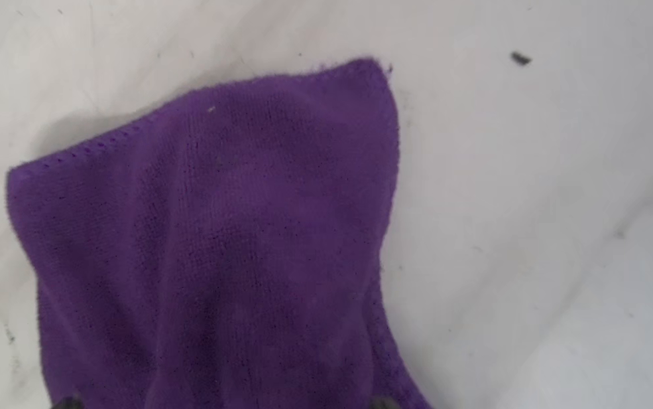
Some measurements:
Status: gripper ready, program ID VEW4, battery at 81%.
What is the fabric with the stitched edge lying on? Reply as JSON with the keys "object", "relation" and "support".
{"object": "fabric with stitched edge", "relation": "on", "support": "pale surface"}
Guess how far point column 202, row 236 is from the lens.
~10.7 centimetres
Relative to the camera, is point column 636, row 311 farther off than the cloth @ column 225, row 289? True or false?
true
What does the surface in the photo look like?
It is a whitish, slightly wrinkled surface with a few dark specks on it.
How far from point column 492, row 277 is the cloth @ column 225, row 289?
~8.3 centimetres
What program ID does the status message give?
VEW4
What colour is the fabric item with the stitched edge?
It is purple.
